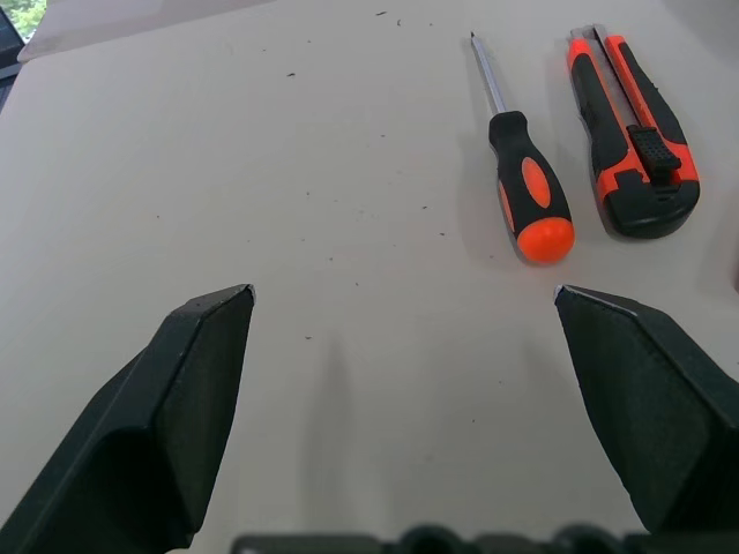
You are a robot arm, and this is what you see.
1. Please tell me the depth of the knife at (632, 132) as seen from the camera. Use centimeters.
19.6 centimetres
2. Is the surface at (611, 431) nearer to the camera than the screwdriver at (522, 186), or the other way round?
The surface at (611, 431)
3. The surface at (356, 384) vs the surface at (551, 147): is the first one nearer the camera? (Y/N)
Y
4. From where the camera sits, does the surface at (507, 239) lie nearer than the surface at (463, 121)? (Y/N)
Y
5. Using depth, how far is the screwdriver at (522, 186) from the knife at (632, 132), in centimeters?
5.9 centimetres
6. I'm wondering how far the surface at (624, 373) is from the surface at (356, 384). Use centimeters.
10.4 centimetres
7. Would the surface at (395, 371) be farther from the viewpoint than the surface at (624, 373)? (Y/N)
Y
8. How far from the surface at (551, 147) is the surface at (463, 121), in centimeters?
4.6 centimetres
